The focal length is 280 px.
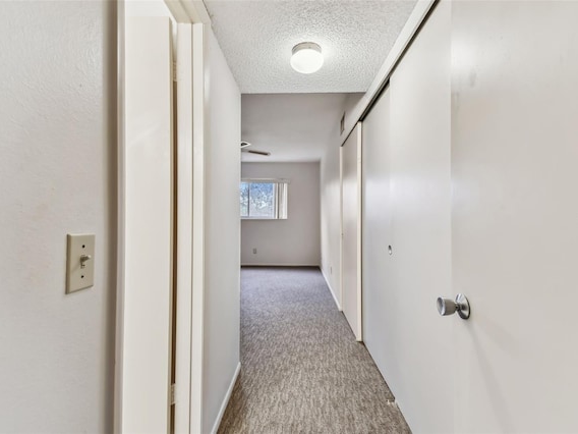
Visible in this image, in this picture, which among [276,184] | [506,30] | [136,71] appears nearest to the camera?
[506,30]

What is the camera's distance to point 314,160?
6.10m

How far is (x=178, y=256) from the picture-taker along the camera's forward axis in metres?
1.28

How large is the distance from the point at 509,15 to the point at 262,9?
1075 mm

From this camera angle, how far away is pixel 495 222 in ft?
2.11

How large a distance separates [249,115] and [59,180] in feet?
10.3

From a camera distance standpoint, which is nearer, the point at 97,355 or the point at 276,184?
the point at 97,355

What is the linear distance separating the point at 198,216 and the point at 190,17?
2.87 ft

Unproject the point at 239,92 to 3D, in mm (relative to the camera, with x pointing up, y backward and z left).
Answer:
(918, -2071, 363)

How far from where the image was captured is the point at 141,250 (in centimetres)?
121

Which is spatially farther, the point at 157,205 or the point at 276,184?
the point at 276,184

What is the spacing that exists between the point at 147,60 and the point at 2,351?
1.20m

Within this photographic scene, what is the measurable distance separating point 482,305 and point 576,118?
0.44 meters

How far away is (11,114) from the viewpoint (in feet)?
1.47

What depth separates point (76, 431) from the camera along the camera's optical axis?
1.88 ft

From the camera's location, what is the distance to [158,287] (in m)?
1.22

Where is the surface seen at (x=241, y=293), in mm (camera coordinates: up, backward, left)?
(-1119, -4087, 688)

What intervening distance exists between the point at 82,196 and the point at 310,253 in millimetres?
5918

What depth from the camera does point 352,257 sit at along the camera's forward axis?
110 inches

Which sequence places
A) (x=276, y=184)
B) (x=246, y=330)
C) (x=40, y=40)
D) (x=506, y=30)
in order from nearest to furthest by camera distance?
(x=40, y=40)
(x=506, y=30)
(x=246, y=330)
(x=276, y=184)

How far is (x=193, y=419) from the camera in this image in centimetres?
125

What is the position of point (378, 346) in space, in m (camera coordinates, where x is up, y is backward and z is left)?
(-0.95, -2.06, -0.65)

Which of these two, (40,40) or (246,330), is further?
(246,330)
